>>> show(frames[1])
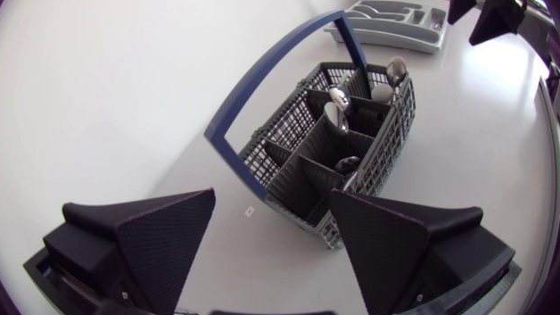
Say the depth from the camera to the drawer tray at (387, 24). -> 42 cm
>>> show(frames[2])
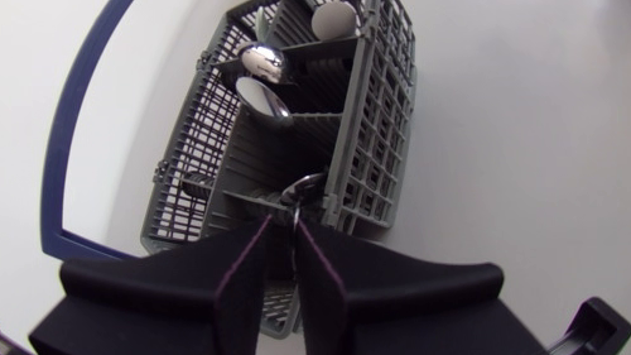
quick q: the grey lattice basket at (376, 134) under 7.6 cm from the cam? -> no
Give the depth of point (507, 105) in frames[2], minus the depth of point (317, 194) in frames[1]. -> -8 cm
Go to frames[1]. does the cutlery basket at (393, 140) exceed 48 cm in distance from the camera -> no
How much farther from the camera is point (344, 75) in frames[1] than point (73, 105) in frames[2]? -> 15 cm
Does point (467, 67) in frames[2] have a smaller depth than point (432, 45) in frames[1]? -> yes
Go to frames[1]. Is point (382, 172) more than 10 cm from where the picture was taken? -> yes
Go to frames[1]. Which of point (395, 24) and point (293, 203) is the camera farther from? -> point (395, 24)
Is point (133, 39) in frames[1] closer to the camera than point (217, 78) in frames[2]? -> no
